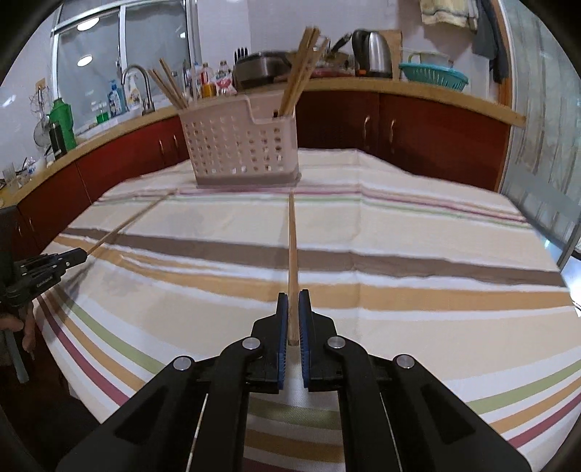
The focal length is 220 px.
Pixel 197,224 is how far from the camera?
Seen from the camera, pixel 197,224 lies at a depth of 27.2 cm.
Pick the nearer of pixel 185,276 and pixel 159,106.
Measured from the camera, the closer of pixel 185,276 and pixel 159,106 is pixel 185,276.
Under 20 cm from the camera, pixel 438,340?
Yep.
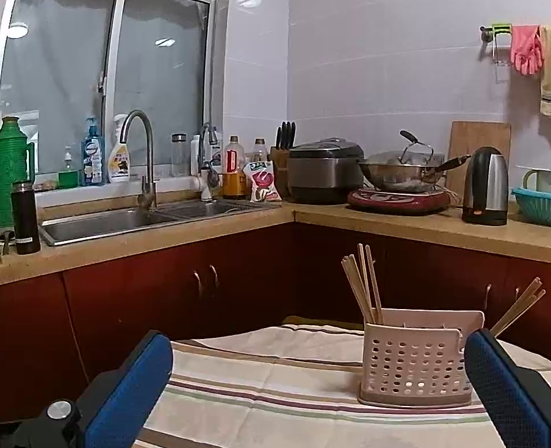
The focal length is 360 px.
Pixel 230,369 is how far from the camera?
Seen from the camera, pixel 230,369 lies at a depth of 60.6 cm.
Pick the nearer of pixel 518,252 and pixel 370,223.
Measured from the camera, the closer of pixel 518,252 and pixel 370,223 is pixel 518,252.
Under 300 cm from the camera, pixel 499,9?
Yep.
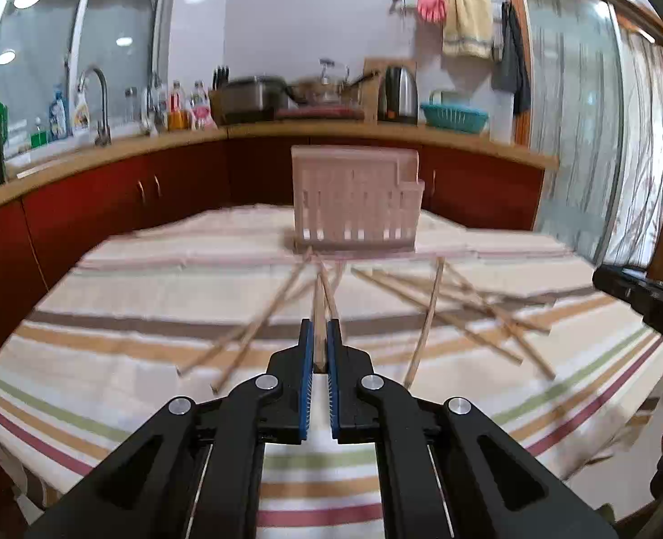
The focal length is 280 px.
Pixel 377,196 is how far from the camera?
Seen from the camera, pixel 377,196 lies at a depth of 36.2 cm.
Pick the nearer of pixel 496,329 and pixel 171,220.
Measured from the camera, the closer of pixel 496,329 and pixel 171,220 is pixel 496,329.
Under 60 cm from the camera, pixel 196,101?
Nope.
